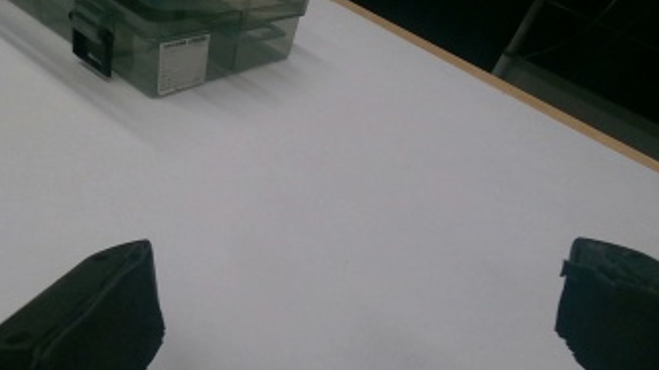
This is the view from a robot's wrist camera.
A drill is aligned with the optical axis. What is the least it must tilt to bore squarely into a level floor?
54°
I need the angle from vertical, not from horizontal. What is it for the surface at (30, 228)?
90°
